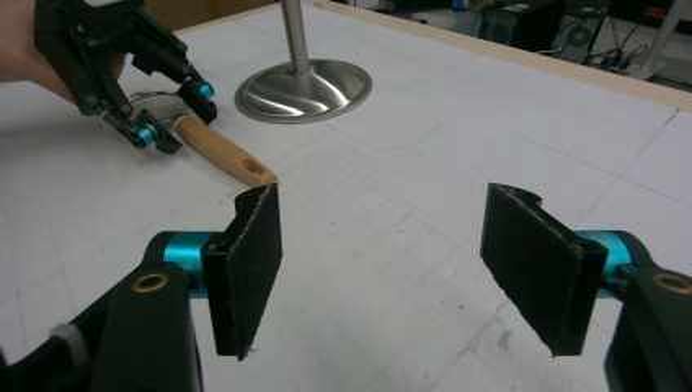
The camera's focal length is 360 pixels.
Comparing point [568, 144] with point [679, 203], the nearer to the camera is point [679, 203].
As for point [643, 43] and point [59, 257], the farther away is point [643, 43].
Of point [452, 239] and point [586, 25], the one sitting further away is point [586, 25].
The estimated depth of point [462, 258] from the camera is two hundred nine millimetres.
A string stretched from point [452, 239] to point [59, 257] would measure two hundred fifty-six millimetres.
